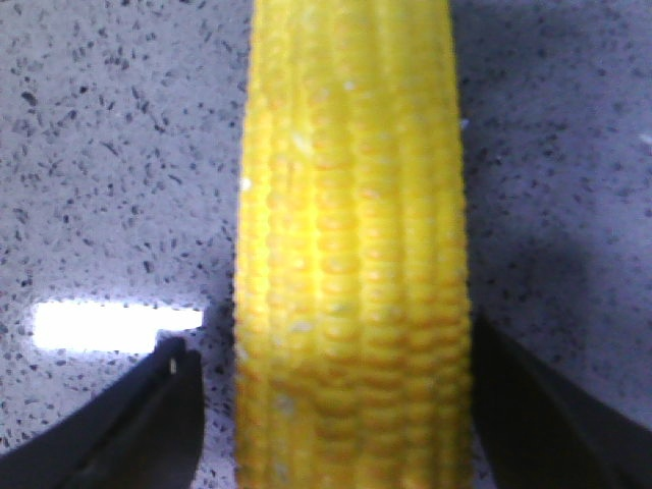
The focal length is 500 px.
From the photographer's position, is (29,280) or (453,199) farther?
(29,280)

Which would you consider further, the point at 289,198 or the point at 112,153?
the point at 112,153

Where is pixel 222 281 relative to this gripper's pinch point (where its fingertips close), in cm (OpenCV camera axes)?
(-3.0, -1.9, 1.9)

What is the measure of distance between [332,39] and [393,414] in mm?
69

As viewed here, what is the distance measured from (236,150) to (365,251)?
0.195 feet

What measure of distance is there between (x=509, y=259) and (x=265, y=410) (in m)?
0.08

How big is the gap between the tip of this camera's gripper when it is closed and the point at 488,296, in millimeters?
48

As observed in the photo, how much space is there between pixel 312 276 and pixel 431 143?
3.3 centimetres

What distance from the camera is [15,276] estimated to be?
0.14m

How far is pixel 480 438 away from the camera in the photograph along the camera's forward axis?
92 millimetres

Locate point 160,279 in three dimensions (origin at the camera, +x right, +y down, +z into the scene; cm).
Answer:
(-4.4, 1.3, 13.5)

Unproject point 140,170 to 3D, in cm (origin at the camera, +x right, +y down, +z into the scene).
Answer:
(-4.9, -1.7, 13.4)

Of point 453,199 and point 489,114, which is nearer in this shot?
point 453,199

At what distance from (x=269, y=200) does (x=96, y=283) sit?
0.07m

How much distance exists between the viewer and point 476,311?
0.443 ft

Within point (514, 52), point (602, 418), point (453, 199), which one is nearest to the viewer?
point (602, 418)

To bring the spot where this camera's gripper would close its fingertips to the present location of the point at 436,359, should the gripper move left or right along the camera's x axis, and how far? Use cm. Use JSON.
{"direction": "right", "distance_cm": 1.8}

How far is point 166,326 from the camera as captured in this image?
0.14 meters

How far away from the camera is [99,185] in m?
0.14

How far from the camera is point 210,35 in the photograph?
13.3cm

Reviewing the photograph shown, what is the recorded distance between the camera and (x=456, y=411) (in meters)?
0.10

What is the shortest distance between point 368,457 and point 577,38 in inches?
4.60

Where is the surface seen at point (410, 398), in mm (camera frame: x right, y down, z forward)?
(16, 30, 90)

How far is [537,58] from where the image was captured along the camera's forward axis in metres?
0.13

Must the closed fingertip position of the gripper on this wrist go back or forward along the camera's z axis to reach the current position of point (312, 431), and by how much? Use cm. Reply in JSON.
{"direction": "back", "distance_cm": 2.6}

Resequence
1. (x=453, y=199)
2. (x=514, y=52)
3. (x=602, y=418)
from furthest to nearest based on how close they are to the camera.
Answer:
1. (x=514, y=52)
2. (x=453, y=199)
3. (x=602, y=418)

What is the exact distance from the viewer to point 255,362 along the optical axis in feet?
0.32
